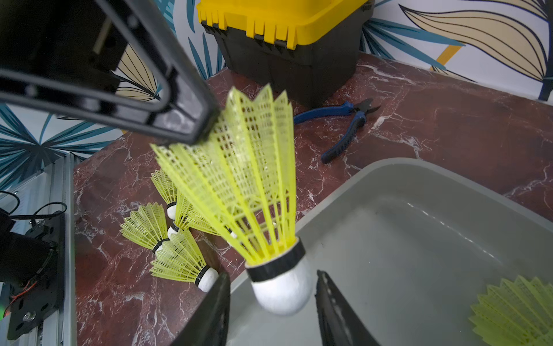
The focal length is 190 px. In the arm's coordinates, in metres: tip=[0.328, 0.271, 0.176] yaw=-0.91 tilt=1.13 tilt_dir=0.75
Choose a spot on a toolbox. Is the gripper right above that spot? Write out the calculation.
Toolbox: at (283, 30)
Going straight down, the gripper lands at: (273, 281)
Gap right in the picture ~ 0.014 m
Gap up in the picture ~ 0.310 m
Picture right, in the arm's axes = (cos(yaw), sin(yaw)) = (cos(-0.91), sin(-0.91)) = (0.614, -0.790)
Picture up, in the arm's axes = (-sin(yaw), cos(yaw)) = (0.790, 0.614)
Move = gap right * picture right + gap up * picture up = 0.014 * (0.614, -0.790) + 0.310 * (0.790, 0.614) = (0.253, 0.179) m
Target = tip + move = (0.328, 0.271) + (0.253, 0.179) = (0.581, 0.450) m
Length of the move = sqrt(0.253**2 + 0.179**2) = 0.310 m
Lined up (within 0.02 m)? 0.310 >= 0.02, so no
